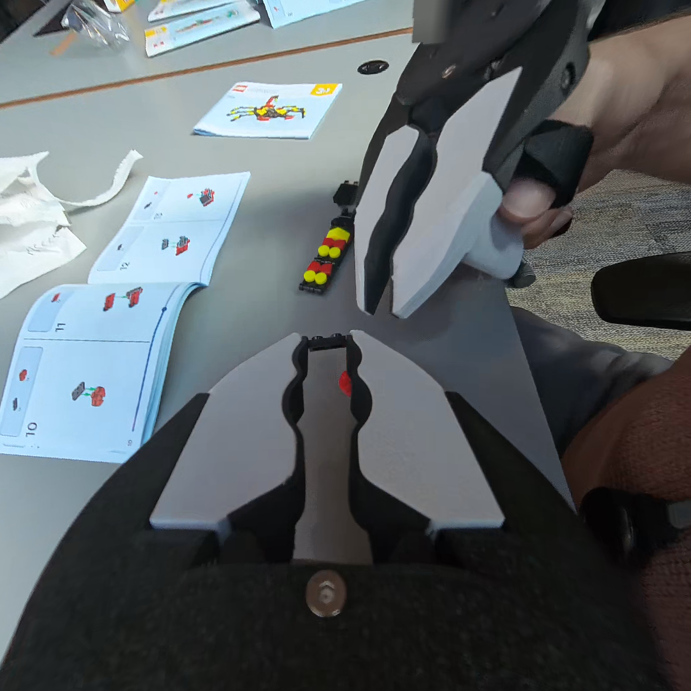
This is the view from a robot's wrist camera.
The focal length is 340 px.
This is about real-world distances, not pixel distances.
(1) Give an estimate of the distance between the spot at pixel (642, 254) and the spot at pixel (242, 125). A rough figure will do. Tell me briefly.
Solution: That's roughly 128 cm.
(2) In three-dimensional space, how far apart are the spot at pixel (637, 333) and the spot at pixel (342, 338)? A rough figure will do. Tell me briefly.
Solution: ~117 cm
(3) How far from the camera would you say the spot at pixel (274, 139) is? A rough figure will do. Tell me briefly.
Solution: I'd say 34 cm.
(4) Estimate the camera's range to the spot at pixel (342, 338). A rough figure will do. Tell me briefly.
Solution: Somewhere near 14 cm.
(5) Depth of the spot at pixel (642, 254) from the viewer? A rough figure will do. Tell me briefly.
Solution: Approximately 112 cm.
